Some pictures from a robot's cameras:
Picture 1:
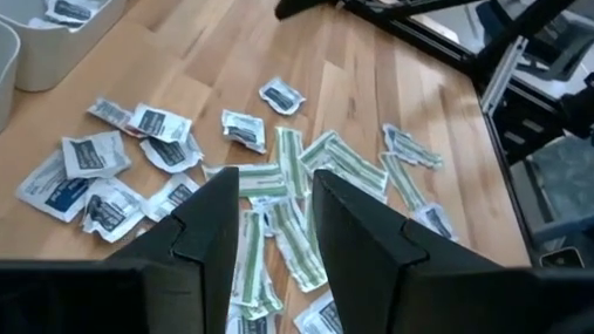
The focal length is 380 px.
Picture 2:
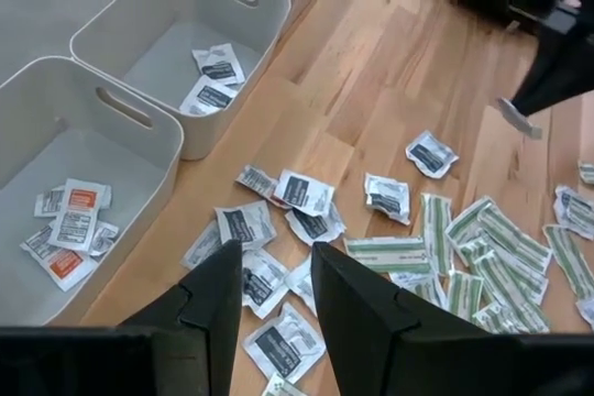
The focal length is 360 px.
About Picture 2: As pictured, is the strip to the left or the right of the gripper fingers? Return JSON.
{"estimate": "right"}
